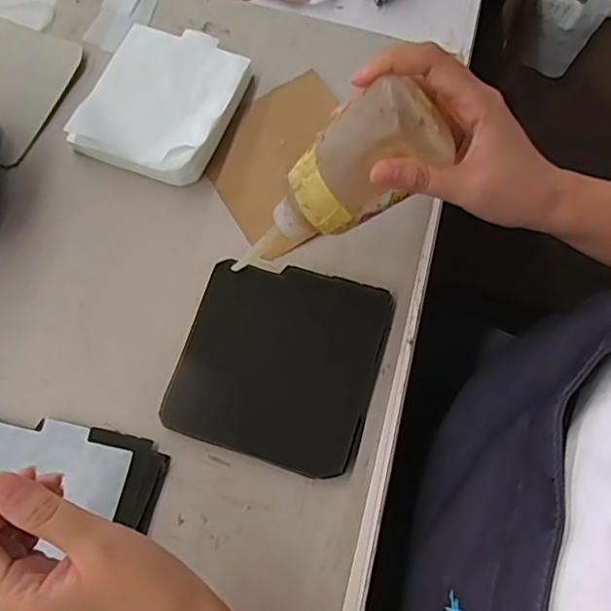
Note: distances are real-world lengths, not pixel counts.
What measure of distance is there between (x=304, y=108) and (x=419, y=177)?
0.616 feet

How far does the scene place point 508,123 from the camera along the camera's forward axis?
1.071 ft

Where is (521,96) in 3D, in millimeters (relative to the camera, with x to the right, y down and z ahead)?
(260, -251, 679)

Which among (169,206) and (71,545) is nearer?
(71,545)

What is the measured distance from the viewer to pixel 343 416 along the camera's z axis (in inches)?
15.42

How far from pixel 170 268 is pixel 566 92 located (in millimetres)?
513

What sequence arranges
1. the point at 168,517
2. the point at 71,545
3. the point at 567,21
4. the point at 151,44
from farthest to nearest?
the point at 567,21 → the point at 151,44 → the point at 168,517 → the point at 71,545

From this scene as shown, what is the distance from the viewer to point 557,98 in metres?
0.667

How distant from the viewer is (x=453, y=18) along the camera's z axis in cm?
51.2

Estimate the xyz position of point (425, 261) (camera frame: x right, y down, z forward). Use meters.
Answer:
(0.093, -0.034, 0.437)

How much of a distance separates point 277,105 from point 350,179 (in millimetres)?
178

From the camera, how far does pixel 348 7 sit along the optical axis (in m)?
0.509

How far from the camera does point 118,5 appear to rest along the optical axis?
50.0cm

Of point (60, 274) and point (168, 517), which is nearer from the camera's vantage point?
point (168, 517)

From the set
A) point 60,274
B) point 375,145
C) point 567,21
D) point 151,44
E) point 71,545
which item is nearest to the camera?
point 71,545

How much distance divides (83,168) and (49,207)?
41mm

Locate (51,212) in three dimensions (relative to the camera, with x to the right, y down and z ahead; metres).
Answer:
(-0.199, -0.073, 0.441)

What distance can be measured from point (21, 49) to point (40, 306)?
0.232 m

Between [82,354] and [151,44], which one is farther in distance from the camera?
[151,44]

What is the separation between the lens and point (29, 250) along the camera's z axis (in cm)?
43.1

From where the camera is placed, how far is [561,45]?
0.589 metres

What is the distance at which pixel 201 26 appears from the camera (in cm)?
50.0

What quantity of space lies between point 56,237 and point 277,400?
213 mm
